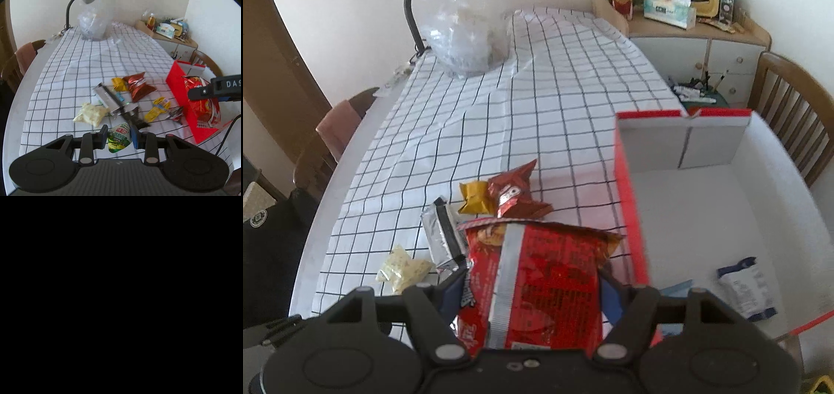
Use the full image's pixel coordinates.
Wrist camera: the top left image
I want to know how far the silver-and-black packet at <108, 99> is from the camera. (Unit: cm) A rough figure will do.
~31cm
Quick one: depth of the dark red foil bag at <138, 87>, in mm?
~335mm
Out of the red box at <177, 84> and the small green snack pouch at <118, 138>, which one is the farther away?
the red box
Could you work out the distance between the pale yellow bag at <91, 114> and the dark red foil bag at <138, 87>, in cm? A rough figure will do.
~16cm
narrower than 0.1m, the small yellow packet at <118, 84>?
yes
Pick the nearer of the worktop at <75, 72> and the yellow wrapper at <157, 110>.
the yellow wrapper
